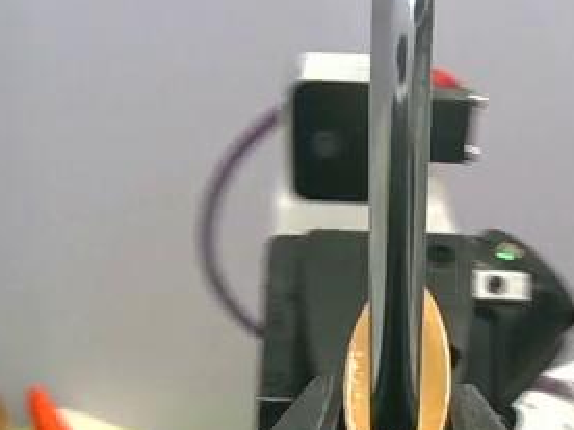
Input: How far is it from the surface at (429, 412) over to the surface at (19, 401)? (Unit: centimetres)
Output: approximately 79.3 cm
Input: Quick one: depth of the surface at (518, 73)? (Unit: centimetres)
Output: approximately 72.3 cm
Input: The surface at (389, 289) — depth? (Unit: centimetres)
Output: approximately 9.6 cm
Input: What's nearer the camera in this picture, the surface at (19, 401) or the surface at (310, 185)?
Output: the surface at (310, 185)
